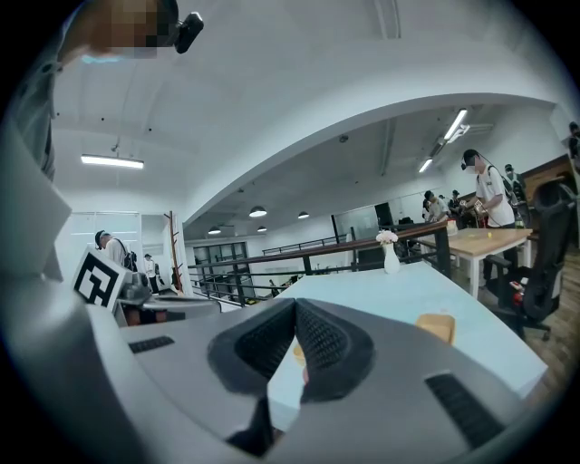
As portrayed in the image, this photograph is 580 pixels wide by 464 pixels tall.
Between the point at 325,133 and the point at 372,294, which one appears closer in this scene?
the point at 372,294

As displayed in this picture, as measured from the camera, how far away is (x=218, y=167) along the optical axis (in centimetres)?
207.2

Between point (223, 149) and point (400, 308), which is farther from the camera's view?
point (223, 149)

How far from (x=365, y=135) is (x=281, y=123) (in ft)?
9.121

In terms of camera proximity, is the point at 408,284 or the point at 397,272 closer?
the point at 408,284

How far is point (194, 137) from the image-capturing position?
2087 mm

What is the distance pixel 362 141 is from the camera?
3192 millimetres

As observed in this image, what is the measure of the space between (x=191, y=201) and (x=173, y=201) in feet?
2.112

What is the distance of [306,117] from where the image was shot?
1250 mm

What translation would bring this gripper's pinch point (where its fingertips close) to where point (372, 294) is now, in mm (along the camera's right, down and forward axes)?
(397, 272, 495)

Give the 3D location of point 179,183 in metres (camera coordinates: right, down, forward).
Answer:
(-2.992, -1.199, 2.818)

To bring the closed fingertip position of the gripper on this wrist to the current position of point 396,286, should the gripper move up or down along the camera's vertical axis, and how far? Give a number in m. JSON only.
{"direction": "down", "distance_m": 0.246}

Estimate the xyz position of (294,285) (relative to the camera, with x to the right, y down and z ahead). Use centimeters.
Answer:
(-1.2, 44.3, 105.2)

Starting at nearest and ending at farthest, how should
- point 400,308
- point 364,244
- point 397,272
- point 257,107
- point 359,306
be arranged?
point 400,308 < point 359,306 < point 397,272 < point 364,244 < point 257,107

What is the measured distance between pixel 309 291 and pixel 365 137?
4008mm

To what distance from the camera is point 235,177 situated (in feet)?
5.917

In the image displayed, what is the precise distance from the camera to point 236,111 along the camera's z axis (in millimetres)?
1855

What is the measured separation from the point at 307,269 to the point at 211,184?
7.226ft

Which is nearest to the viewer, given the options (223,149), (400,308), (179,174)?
(400,308)

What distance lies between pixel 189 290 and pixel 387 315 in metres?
3.924

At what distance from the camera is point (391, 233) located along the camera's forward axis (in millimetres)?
748

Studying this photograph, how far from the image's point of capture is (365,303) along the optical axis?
1.777 feet

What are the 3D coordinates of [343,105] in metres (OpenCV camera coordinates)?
(0.480, -1.240, 1.042)

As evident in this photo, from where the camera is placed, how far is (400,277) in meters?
0.675

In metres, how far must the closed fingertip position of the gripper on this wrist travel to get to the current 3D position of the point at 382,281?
0.840

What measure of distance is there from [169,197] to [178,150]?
1151mm

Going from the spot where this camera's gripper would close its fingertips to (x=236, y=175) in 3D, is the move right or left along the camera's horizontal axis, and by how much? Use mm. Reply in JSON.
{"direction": "left", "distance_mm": 845}
